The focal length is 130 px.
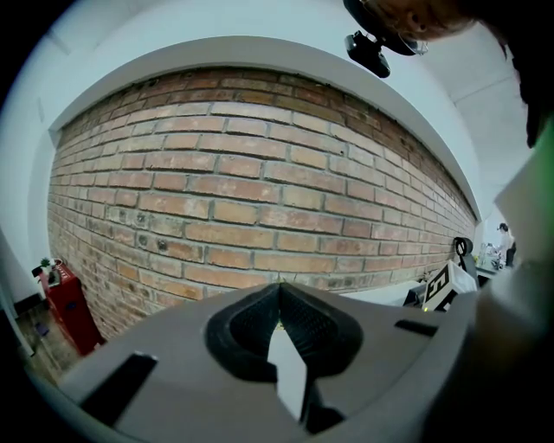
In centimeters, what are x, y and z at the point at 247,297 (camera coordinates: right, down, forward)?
(-2.1, 5.4, 8.3)

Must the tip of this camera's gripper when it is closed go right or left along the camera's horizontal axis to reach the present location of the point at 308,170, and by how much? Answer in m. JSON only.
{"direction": "right", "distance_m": 0.075}

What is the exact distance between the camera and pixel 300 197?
1.088ft

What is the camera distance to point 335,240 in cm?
35.1

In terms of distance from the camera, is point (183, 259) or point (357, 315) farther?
point (183, 259)

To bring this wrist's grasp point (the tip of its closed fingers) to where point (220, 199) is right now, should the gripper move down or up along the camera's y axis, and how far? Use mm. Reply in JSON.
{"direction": "up", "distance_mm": 105}

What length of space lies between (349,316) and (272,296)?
5.8 cm

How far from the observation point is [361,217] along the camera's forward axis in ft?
1.185

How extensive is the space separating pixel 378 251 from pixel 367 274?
90 millimetres

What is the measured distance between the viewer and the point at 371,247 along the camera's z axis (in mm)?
373

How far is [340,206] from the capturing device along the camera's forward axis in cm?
34.9

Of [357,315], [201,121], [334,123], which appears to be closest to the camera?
[357,315]

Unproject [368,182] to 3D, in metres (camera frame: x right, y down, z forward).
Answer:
(0.290, -0.120, 0.361)

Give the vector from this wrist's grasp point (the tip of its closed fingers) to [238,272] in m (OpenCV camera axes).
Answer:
(-0.109, 0.084, 0.207)

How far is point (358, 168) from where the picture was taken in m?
0.354

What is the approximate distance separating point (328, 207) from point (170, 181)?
0.431 metres

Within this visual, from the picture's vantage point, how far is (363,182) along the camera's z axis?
1.175 feet

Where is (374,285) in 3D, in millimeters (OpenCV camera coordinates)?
(356, 243, 386)

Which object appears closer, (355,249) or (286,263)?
(286,263)

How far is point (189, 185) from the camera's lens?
29.0 centimetres

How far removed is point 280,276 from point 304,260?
0.076 m

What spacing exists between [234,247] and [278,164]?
0.239 meters

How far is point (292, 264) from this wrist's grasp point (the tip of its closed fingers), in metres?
0.237

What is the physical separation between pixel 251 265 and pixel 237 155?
283 mm

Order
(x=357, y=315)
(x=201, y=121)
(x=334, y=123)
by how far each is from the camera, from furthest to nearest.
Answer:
(x=334, y=123), (x=201, y=121), (x=357, y=315)

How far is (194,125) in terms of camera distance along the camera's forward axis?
11.08 inches
